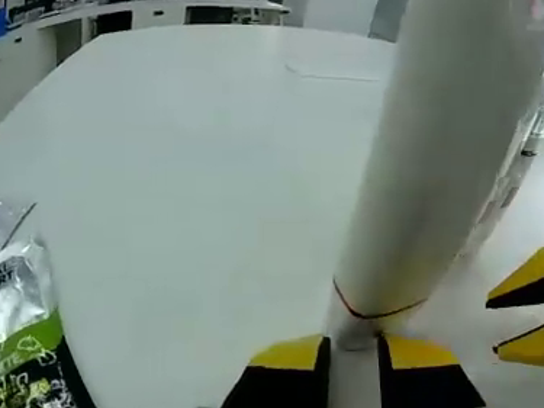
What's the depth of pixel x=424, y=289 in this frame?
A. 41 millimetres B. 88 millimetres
B
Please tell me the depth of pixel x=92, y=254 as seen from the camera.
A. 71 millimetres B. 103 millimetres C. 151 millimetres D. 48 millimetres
C
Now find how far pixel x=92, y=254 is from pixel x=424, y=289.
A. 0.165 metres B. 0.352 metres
A
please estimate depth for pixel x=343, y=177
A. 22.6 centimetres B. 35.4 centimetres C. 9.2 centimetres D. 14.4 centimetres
A
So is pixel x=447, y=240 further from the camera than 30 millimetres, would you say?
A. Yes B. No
A
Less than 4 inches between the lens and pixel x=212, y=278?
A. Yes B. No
B
